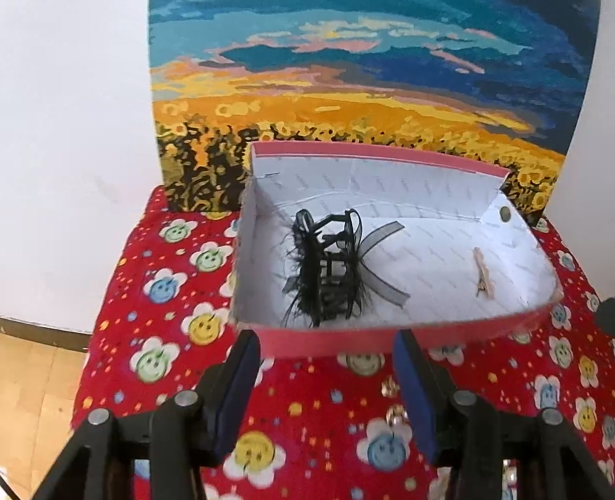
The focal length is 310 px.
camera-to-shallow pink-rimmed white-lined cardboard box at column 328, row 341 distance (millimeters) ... 193
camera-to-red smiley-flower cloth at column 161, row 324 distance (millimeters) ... 227
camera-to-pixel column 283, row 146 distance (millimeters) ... 263
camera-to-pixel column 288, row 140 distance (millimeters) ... 261
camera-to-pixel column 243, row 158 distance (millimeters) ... 294
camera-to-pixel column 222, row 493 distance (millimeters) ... 143
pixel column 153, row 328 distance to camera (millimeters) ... 223
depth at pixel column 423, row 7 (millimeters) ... 199
